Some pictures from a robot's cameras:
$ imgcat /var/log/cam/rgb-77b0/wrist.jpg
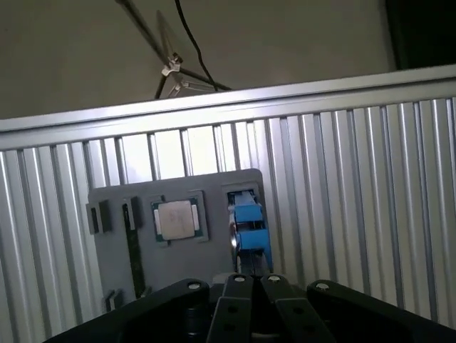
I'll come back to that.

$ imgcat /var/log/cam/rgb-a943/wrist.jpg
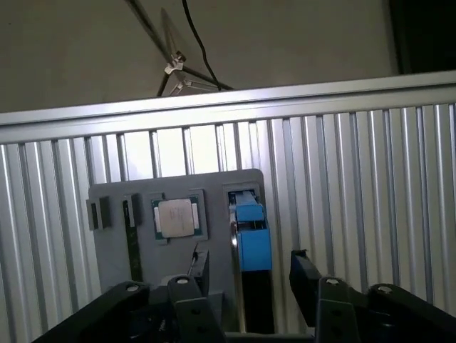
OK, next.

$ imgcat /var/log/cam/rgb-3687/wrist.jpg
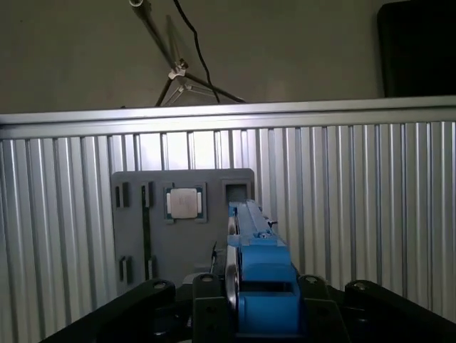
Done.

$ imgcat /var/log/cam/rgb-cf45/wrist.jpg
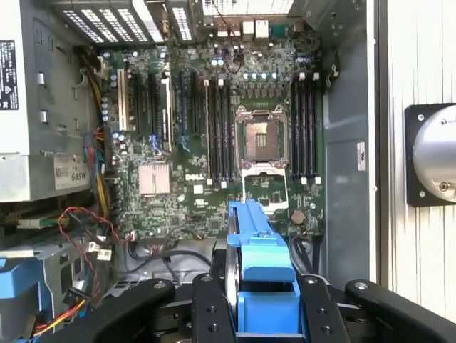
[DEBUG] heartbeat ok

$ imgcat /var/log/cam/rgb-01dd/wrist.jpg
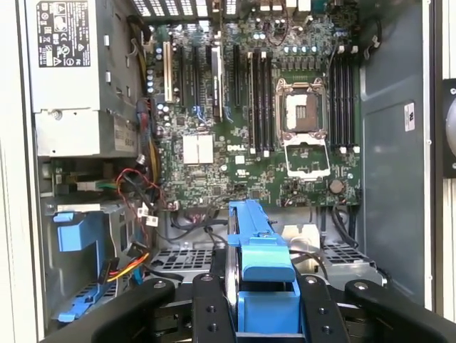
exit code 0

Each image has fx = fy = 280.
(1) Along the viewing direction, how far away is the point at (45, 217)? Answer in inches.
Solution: 11.5
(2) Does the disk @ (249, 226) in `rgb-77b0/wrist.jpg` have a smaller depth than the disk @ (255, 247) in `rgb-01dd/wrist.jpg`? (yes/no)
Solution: No.
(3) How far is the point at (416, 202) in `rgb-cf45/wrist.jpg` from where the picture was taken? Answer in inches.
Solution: 18.0
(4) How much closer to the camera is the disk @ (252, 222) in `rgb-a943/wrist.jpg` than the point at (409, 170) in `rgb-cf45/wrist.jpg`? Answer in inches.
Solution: 10.1
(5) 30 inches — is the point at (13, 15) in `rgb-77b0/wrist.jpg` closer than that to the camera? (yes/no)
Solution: No.
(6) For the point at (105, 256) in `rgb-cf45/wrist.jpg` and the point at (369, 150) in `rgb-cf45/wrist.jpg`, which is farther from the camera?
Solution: point at (105, 256) in `rgb-cf45/wrist.jpg`
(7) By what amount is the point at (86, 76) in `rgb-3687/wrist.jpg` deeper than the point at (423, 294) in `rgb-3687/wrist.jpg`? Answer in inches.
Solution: 30.6
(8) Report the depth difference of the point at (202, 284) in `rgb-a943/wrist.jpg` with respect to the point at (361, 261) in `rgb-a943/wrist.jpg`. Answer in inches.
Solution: -9.0
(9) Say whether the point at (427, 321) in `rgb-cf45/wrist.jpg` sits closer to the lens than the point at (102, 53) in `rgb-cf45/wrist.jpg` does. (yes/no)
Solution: Yes.
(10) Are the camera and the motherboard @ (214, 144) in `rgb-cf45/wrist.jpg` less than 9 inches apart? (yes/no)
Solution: No.
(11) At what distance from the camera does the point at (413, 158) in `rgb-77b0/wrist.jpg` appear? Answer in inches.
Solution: 13.6
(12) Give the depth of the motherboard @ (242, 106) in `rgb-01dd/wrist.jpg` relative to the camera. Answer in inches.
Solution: 17.2
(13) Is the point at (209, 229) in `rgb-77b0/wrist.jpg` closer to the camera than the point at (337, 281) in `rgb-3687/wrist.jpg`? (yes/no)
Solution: Yes.
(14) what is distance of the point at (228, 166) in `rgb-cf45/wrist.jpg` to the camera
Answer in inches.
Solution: 16.7
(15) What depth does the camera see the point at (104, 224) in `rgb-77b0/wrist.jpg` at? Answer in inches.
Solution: 12.5
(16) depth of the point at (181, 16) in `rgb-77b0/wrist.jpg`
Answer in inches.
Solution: 42.2
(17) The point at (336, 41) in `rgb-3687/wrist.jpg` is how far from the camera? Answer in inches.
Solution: 48.1
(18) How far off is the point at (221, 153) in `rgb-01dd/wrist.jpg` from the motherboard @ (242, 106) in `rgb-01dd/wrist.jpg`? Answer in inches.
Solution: 3.1
